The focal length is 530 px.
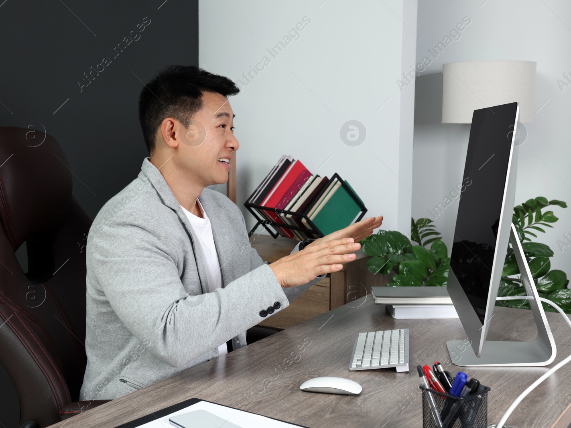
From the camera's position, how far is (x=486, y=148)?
1050 mm

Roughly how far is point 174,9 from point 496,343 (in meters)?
2.28

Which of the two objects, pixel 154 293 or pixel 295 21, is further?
pixel 295 21

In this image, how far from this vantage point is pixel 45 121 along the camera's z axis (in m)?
2.05

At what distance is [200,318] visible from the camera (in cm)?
101

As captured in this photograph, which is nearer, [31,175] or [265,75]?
[31,175]

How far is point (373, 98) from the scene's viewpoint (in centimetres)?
242

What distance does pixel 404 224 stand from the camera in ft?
8.24

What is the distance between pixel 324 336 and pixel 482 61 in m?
1.62

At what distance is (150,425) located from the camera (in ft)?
2.49

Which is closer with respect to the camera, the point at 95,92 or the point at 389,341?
the point at 389,341

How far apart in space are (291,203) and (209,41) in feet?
3.80

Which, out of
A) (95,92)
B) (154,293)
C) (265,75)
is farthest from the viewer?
(265,75)

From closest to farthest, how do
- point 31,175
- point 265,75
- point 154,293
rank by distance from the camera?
point 154,293 < point 31,175 < point 265,75

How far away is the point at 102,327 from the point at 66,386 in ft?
0.53

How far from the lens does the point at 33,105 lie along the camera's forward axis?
6.53 feet

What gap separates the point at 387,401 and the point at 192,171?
2.54 ft

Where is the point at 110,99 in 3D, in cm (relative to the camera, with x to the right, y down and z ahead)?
(-78, -51, 232)

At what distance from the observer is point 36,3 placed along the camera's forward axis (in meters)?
1.98

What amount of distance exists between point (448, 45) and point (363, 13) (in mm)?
694

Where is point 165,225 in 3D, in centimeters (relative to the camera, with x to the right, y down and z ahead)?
(-28, 3, 121)

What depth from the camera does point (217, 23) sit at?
9.28 ft

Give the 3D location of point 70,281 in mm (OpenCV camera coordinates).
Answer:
(-553, 174, 1343)
